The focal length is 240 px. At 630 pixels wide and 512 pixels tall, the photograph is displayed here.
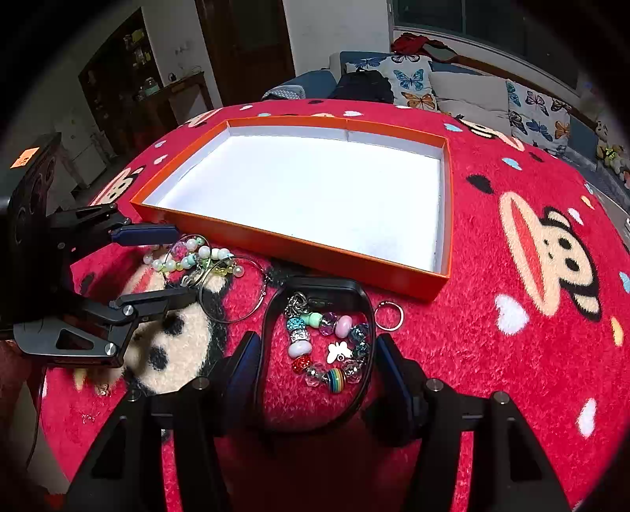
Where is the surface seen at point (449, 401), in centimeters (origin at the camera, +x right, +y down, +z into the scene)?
(4.4, 4.3, 6.3)

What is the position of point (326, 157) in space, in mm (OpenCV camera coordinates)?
(11, -123, 239)

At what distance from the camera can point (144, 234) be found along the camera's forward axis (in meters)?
0.156

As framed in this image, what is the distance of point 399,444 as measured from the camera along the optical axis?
9.4 cm

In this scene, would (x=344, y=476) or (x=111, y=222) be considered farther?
(x=111, y=222)

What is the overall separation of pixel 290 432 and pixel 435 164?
0.274 metres

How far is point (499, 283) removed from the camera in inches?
5.52

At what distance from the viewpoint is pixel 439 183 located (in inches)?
7.96

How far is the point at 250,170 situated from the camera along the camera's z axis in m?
0.242

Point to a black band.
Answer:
[315,282]

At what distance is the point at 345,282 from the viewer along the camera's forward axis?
131 millimetres

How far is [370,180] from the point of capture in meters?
0.210

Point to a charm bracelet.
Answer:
(331,347)

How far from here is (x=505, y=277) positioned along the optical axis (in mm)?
142

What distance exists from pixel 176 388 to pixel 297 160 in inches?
9.36

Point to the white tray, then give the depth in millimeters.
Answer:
(295, 244), 142 millimeters

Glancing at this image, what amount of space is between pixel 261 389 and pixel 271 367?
0.052 feet

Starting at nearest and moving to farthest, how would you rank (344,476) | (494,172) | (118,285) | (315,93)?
1. (344,476)
2. (118,285)
3. (494,172)
4. (315,93)

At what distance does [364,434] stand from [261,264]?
12.7cm

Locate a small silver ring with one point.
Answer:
(401, 316)

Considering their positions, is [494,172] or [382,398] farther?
[494,172]
